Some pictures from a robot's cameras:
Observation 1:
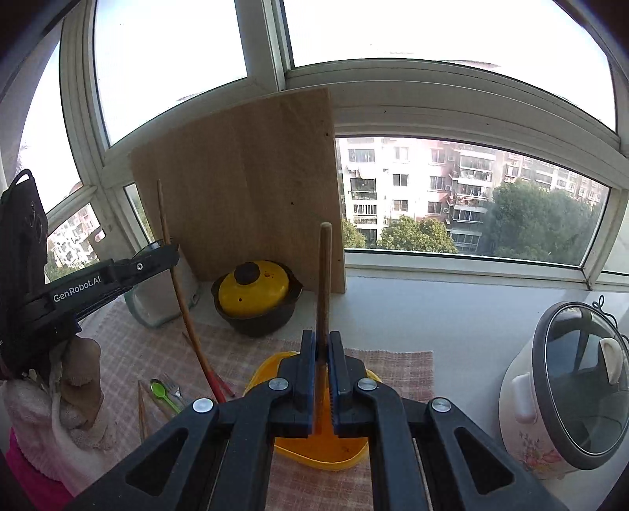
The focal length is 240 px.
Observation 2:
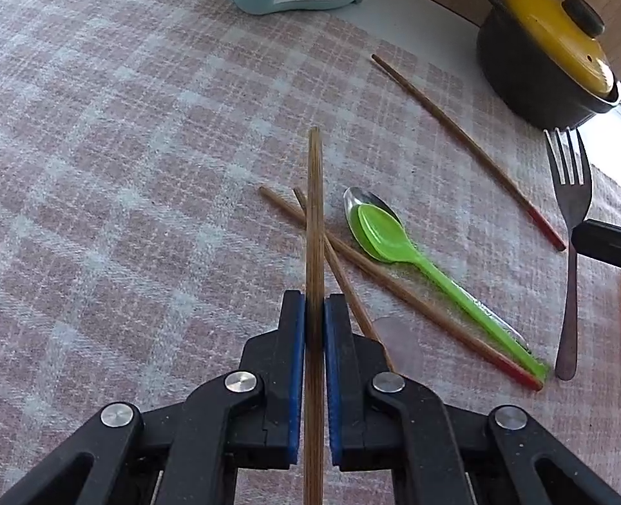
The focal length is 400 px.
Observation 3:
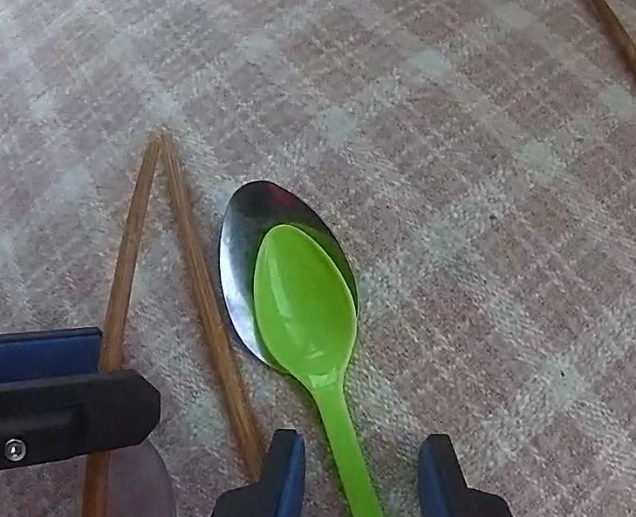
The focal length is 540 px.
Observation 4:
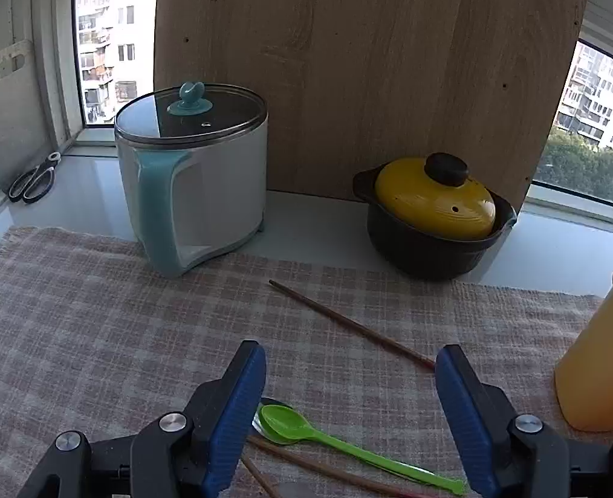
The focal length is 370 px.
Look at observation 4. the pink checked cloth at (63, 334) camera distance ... 0.316 metres
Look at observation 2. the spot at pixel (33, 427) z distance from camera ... 0.139 metres
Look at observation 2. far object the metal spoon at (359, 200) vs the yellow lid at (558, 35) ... the yellow lid
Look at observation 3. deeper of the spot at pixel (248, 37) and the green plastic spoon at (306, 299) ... the spot at pixel (248, 37)
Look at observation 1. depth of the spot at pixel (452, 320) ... 0.430 metres
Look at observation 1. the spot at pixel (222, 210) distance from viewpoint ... 0.488 metres
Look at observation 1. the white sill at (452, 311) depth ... 0.448 metres
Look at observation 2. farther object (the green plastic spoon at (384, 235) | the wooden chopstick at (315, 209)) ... the green plastic spoon
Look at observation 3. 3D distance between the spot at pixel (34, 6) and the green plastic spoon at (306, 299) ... 0.226 metres
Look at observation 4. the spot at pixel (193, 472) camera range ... 0.066 metres
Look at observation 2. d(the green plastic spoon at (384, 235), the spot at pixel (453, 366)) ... 0.088 metres
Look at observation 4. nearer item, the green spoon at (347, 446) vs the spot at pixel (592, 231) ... the green spoon at (347, 446)
